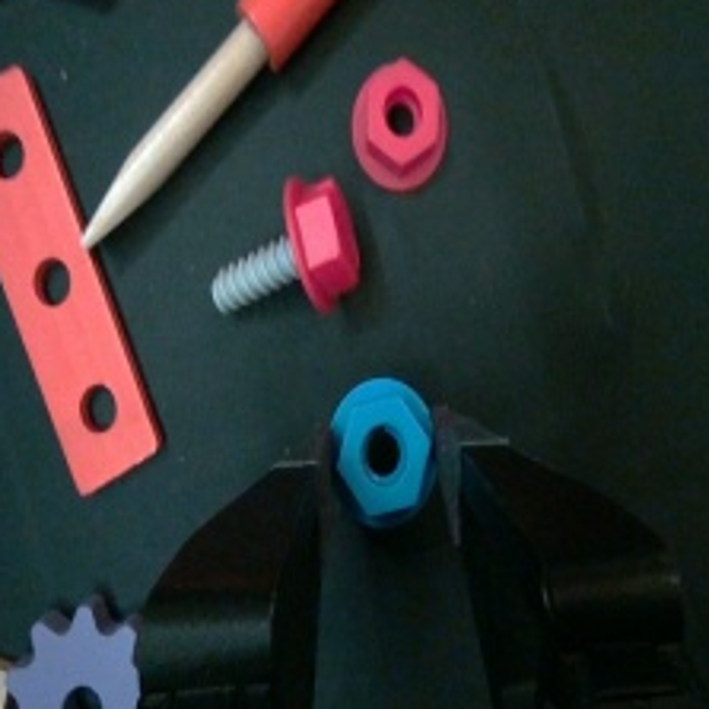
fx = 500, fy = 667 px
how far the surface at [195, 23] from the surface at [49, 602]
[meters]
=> I get 0.138 meters.
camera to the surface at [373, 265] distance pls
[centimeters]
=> Somewhere near 15.0 centimeters.
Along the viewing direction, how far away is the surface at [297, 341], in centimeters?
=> It's 15.1 centimeters away.
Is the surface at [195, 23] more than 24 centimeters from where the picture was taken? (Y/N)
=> N
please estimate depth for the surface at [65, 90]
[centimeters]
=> The depth is 15.4 centimeters.
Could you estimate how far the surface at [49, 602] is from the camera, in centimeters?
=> 15.1 centimeters or so.
